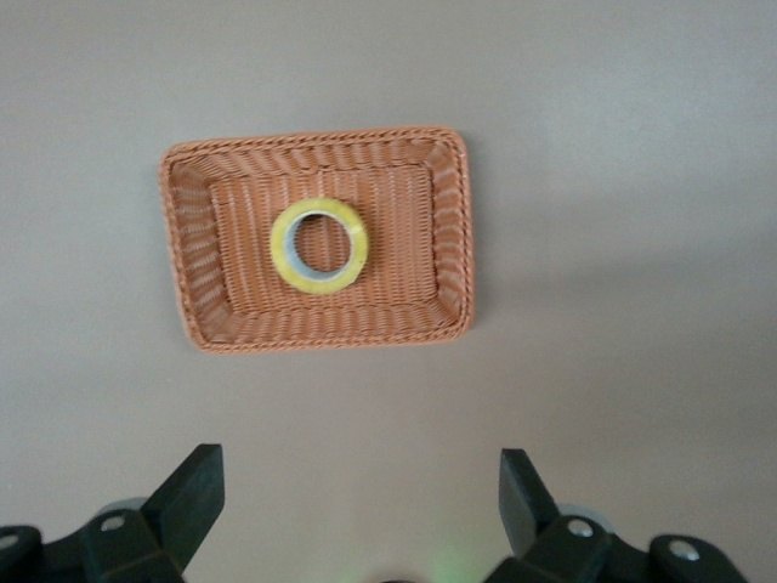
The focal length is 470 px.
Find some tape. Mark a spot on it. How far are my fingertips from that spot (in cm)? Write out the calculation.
Where the fingertips would meet: pixel (362, 474), depth ≈ 16.4 cm
Tape: pixel (298, 273), depth ≈ 55.5 cm
Ahead = object depth - fingertip depth = 55.5 - 16.4 = 39.1 cm
Right of the fingertips ≈ -10.1 cm
Down from the fingertips ≈ -8.9 cm
Total distance = √(ahead² + right² + down²) = √(39.1² + (-10.1)² + (-8.9)²) = 41.4 cm
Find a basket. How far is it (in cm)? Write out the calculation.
Pixel: (403, 176)
Opposite edges: (170, 250), (471, 231)
Apparent size = √((471 - 170)² + (250 - 231)²) = 302 px
Real size ≈ 34.5 cm
Distance from the camera = focal length · real size / apparent size = 470 · 34.5 / 302 = 53.7 cm
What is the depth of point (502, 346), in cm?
62.4
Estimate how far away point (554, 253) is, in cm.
59.9
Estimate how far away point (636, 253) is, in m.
0.598
